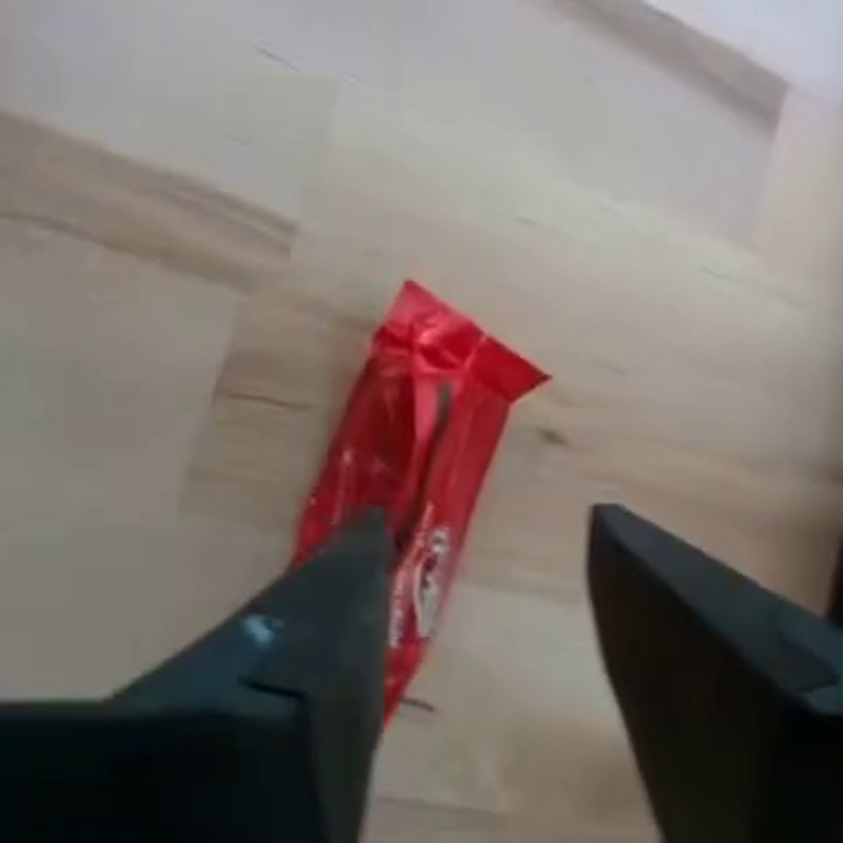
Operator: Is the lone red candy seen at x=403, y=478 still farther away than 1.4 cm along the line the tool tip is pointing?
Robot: yes
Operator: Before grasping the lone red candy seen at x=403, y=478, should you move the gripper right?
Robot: no
